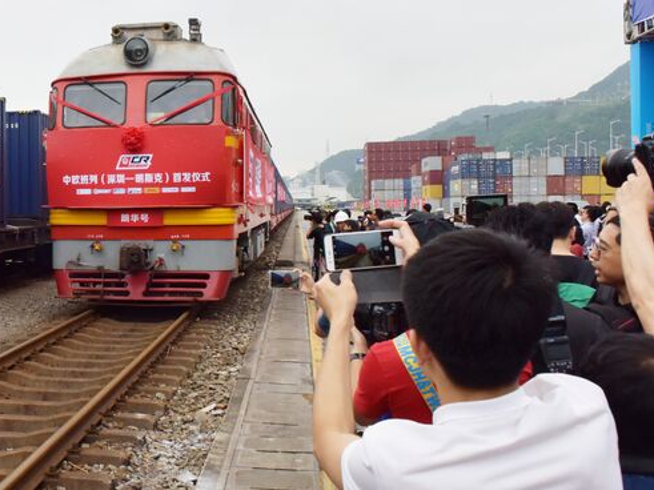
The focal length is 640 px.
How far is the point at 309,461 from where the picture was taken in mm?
4038

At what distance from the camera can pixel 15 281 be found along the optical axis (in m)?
13.1

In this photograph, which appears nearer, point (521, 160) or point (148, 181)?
point (148, 181)

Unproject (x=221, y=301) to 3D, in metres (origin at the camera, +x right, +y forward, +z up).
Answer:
(-1.69, 10.27, -0.91)

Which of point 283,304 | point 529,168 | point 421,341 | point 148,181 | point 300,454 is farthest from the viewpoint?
point 529,168

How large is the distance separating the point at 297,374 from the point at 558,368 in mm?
4459

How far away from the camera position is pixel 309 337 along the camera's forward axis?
762cm

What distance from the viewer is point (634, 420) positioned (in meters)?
1.50

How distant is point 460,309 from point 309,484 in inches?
108

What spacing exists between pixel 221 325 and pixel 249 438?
422cm

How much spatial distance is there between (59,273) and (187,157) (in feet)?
7.46

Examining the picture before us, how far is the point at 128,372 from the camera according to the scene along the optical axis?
554 cm

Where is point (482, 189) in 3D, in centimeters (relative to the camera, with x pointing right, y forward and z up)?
(1178, 4907, 418)

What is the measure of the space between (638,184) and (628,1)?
18.7 metres

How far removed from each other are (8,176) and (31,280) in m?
2.22

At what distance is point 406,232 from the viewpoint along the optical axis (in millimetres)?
2167

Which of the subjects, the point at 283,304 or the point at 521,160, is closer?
the point at 283,304

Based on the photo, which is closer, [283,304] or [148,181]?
[148,181]

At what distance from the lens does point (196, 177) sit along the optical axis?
8.00m

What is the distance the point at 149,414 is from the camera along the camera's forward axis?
16.1ft

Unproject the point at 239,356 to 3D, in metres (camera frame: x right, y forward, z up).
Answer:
(-0.95, 6.91, -1.20)

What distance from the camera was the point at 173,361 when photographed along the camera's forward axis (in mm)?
6509

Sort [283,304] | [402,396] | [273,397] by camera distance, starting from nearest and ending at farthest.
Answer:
[402,396] < [273,397] < [283,304]
